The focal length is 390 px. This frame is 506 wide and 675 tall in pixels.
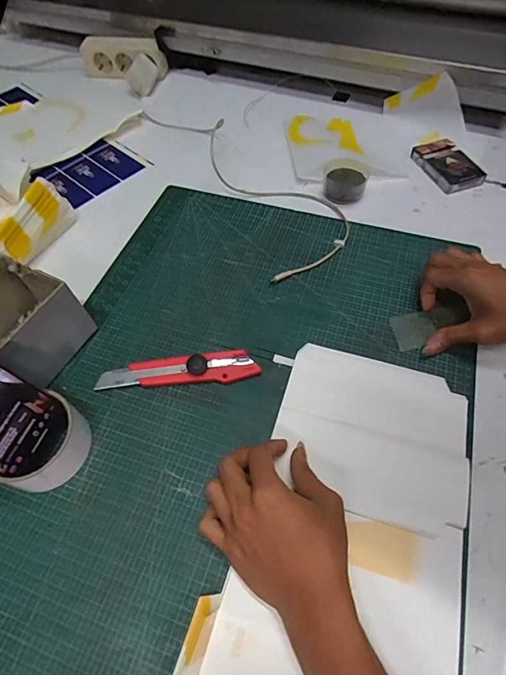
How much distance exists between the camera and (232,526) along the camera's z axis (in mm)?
296

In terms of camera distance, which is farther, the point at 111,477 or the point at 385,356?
the point at 385,356

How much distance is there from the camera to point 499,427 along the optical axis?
38.1 cm

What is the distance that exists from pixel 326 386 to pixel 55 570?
290 mm

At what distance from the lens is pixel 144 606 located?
12.24 inches

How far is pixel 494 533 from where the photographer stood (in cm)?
33.2

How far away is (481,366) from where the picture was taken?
42.0 centimetres

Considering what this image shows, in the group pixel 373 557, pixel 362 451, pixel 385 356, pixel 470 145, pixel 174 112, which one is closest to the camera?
pixel 373 557

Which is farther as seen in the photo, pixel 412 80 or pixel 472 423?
pixel 412 80

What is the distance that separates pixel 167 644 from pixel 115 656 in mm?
40

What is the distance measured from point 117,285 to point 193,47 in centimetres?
58.0

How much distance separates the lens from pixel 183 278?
1.629 ft

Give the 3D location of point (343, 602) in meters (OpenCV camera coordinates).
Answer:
(0.061, 0.179, 0.264)

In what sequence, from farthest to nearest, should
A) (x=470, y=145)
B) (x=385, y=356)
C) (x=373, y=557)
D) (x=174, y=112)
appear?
(x=174, y=112), (x=470, y=145), (x=385, y=356), (x=373, y=557)

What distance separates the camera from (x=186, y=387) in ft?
1.347

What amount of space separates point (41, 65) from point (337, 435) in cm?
101.3

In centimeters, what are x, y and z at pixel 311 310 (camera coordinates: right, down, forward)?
(6.9, -3.1, 46.1)

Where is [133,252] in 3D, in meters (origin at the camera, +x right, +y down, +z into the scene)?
(-0.161, -0.113, 0.524)

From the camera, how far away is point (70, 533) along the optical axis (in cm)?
33.9

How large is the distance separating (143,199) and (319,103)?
1.282 ft

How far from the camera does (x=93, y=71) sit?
82.7 cm

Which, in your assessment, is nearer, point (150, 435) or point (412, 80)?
point (150, 435)

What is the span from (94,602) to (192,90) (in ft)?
2.654
